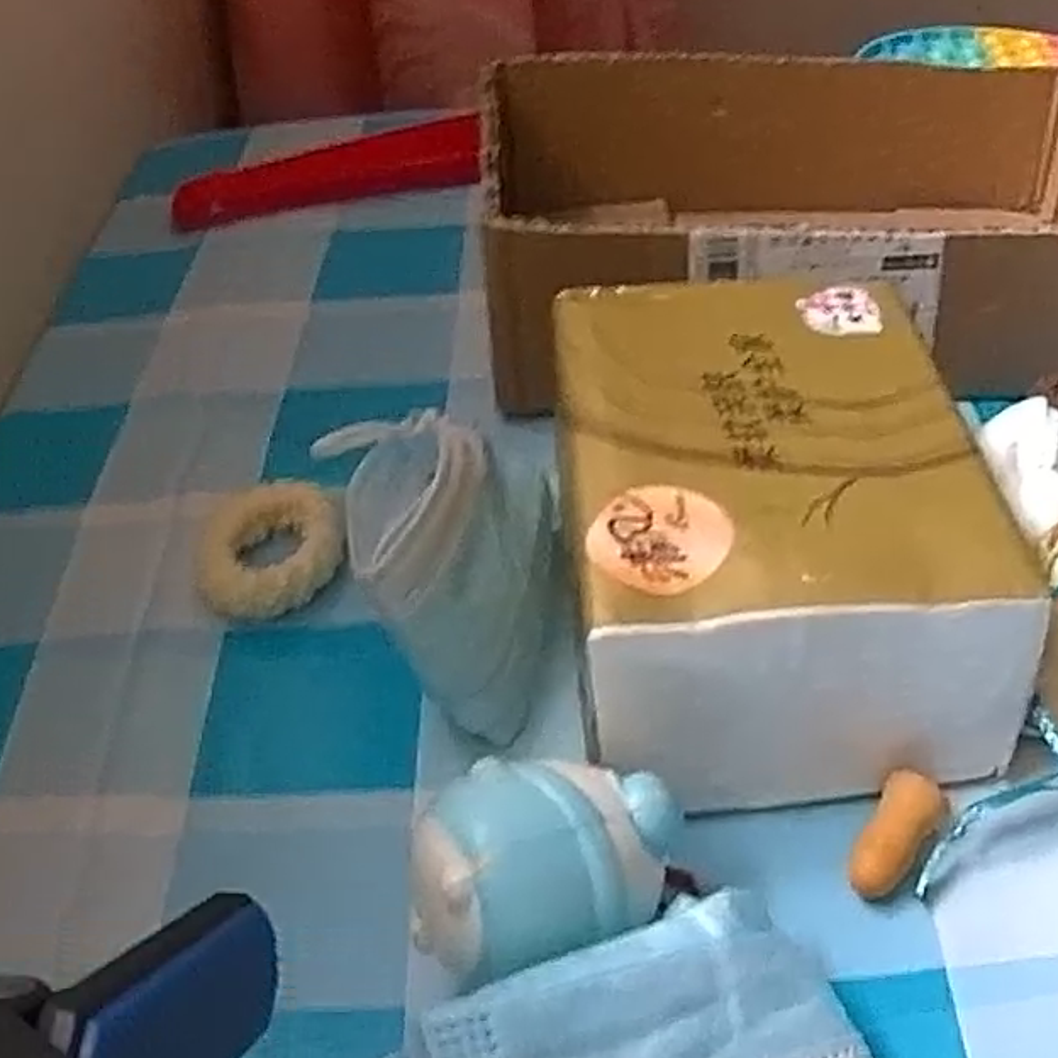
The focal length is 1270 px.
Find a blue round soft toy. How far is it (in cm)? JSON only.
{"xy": [529, 858], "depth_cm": 22.2}
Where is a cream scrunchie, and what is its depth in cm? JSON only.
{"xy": [238, 590], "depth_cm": 31.8}
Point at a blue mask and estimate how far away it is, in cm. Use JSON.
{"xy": [680, 1057], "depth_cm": 20.7}
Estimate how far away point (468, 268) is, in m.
0.463
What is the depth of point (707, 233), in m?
0.346
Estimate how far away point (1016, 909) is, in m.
0.263
